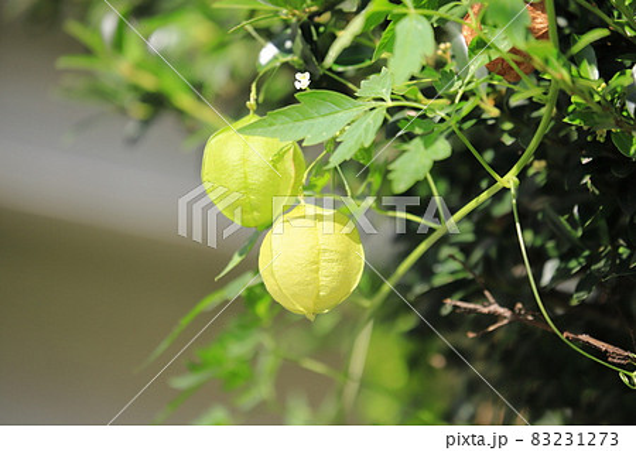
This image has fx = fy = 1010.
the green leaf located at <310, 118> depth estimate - 24.4 centimetres
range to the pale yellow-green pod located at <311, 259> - 25.5 centimetres
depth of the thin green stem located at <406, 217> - 29.8 centimetres
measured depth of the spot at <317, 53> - 29.1 centimetres
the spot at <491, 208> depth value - 32.7 centimetres
